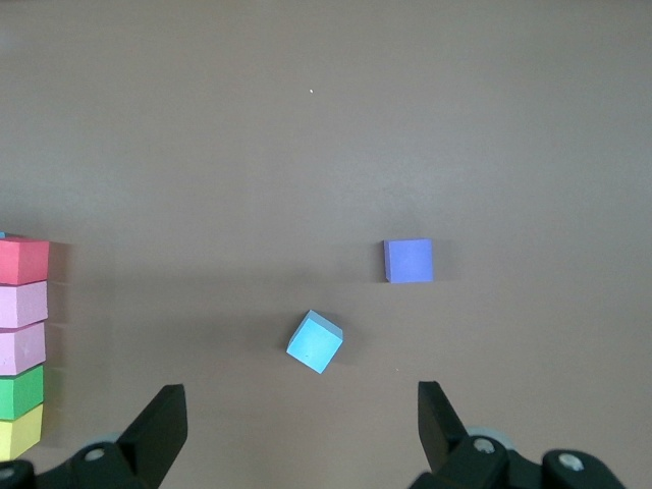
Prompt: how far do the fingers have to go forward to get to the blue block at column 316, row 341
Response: Looks like 38.6 cm.

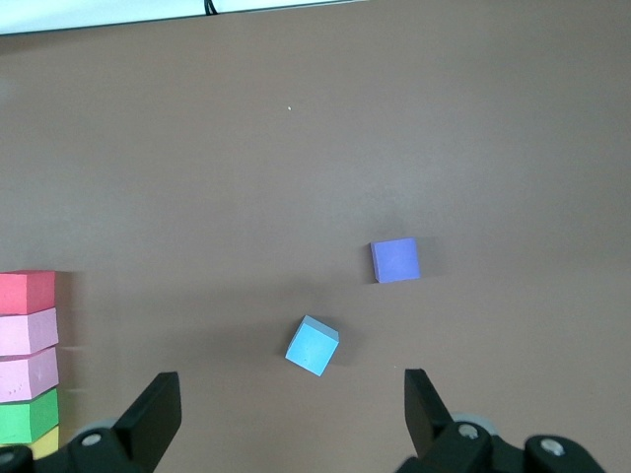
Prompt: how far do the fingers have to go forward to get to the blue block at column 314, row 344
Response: Looks like 38.5 cm.

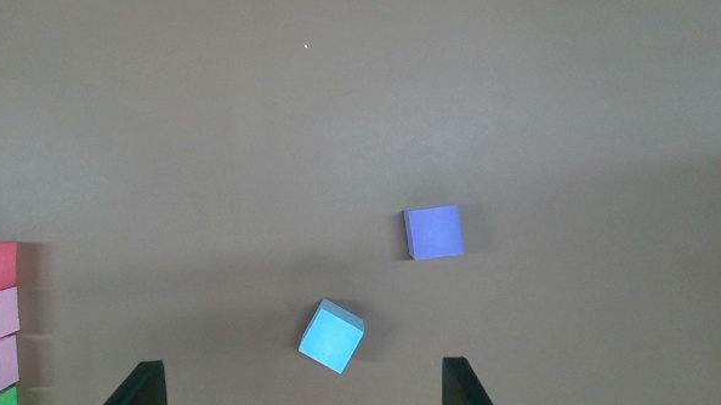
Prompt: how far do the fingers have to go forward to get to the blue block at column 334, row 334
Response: Looks like 38.7 cm.

